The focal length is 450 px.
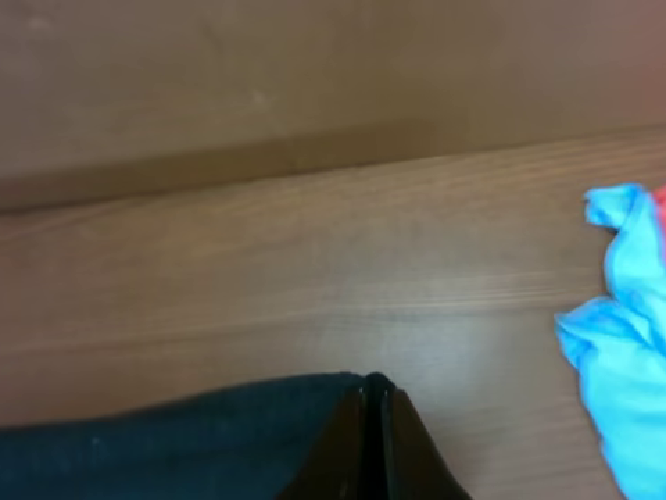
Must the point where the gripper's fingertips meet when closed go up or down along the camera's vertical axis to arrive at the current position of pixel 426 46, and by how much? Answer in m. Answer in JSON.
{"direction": "up", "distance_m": 0.185}

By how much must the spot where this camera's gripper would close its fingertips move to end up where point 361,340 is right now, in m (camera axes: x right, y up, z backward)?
(0.020, -0.051, -0.328)

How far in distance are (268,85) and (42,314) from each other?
358 mm

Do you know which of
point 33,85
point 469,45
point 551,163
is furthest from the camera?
point 551,163

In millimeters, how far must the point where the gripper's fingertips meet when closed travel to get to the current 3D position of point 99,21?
314

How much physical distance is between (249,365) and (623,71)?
42.2 cm

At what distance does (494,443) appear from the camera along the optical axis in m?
0.369

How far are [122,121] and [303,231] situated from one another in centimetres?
18.9

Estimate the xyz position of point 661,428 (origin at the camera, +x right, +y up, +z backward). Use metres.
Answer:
(0.262, -0.142, -0.335)

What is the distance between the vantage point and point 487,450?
36.8 centimetres

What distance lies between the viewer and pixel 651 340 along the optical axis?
1.155 ft

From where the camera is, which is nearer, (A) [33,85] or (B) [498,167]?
(A) [33,85]

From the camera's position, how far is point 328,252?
45.9cm

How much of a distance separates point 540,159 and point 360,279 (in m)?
0.221

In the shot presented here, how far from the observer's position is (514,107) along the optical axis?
39.5cm

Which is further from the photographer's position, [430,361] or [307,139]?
[307,139]

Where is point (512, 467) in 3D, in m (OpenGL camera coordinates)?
(0.149, -0.180, -0.360)

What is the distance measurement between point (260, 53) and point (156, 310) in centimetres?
28.4

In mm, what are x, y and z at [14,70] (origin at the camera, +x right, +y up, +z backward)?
(-225, 128, -338)

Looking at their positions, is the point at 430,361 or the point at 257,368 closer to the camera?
the point at 430,361

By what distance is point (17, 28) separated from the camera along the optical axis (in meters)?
0.303

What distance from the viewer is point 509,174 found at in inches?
17.41

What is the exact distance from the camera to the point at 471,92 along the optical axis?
375 millimetres

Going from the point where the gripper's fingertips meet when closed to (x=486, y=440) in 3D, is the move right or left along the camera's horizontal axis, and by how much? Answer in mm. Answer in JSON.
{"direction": "right", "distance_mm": 122}

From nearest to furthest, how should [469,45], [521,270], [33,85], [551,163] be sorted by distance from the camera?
[469,45], [33,85], [521,270], [551,163]

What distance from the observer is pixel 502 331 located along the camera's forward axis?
396 millimetres

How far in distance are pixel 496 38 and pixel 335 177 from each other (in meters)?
0.217
